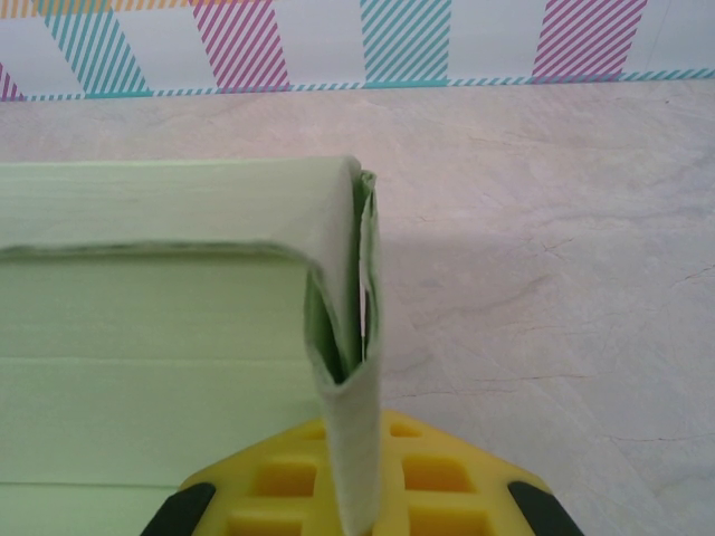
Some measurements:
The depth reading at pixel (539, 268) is 29 cm.
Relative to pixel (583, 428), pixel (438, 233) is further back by 10 cm.
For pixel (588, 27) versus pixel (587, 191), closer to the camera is pixel (587, 191).
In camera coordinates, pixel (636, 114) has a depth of 38 cm.
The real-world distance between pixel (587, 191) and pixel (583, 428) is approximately 19 cm.
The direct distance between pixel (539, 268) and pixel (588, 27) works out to 29 cm.
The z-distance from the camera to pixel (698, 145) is 35 cm.
